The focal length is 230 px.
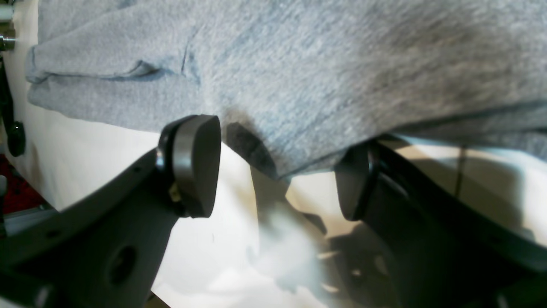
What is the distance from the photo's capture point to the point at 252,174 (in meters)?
0.132

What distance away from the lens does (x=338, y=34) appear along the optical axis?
86mm

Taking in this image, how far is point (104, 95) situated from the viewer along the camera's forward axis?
22.5 centimetres

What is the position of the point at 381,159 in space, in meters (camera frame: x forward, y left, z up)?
(0.075, -0.034, -0.002)

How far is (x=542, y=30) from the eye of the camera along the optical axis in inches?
2.50

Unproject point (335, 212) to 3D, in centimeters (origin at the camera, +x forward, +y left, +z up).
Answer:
(10.8, -2.8, -2.7)

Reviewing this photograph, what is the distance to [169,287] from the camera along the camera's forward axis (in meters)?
0.208

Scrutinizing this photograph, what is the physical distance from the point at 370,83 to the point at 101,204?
0.285 ft

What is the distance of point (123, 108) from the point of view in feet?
0.653

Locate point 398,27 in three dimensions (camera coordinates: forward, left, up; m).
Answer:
(0.081, -0.043, 0.044)

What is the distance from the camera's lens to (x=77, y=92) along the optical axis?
0.271m

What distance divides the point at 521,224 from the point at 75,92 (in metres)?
0.382

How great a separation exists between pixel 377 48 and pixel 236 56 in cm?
6.0

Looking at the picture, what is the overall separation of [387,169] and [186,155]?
0.064 m

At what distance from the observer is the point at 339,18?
0.293 ft

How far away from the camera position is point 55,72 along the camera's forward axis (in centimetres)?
29.6
